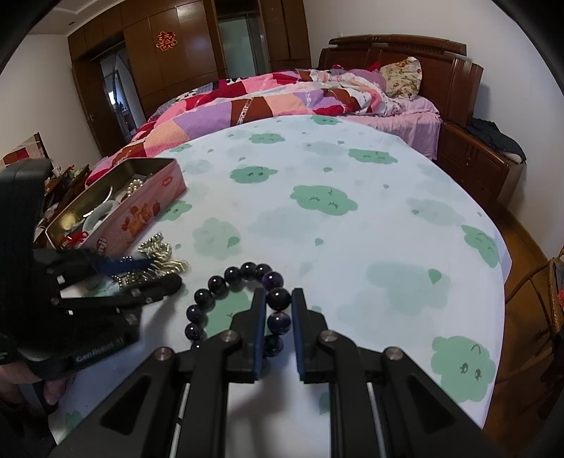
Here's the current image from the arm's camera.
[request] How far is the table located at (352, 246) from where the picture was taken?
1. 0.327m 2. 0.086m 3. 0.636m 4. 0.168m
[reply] 4
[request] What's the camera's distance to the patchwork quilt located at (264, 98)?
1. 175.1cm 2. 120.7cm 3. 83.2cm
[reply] 3
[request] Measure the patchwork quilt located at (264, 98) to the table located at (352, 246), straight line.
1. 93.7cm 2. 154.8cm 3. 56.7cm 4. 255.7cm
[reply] 1
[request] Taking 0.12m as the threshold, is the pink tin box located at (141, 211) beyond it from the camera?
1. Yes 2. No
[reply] 1
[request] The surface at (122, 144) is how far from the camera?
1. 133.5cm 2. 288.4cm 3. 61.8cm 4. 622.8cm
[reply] 2
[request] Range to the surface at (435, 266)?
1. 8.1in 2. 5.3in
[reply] 2
